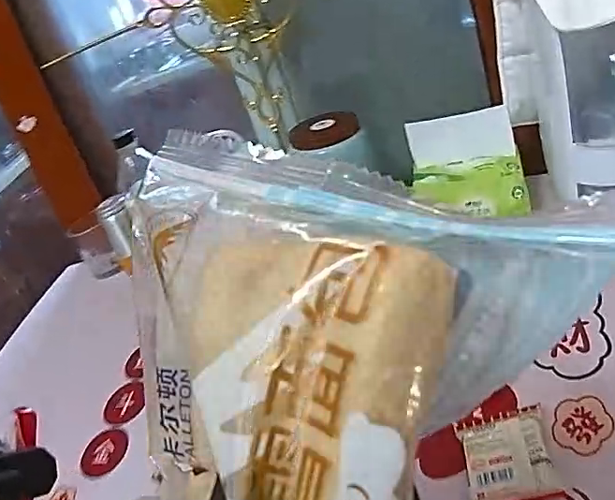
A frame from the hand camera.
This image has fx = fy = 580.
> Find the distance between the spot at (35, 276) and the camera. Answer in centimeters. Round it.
103
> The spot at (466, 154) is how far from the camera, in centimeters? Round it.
63
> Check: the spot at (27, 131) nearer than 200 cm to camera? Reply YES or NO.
YES
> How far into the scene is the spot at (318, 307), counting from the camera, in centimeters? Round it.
10
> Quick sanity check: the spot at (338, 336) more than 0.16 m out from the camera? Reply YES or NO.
NO
